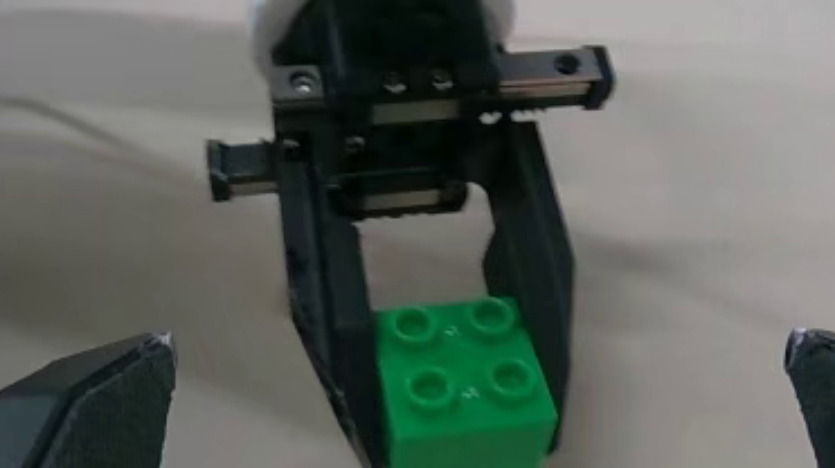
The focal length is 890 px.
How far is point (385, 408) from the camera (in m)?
0.181
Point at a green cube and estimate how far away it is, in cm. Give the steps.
Position in the image: (471, 417)
Endpoints: (389, 417), (553, 405)
Apparent size = √((553 - 389)² + (417 - 405)²) = 164 px
Real size ≈ 3.3 cm
Depth = focal length × real size / apparent size = 890 × 3.3 / 164 = 17.9 cm
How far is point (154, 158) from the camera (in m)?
0.311
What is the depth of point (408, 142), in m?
0.206
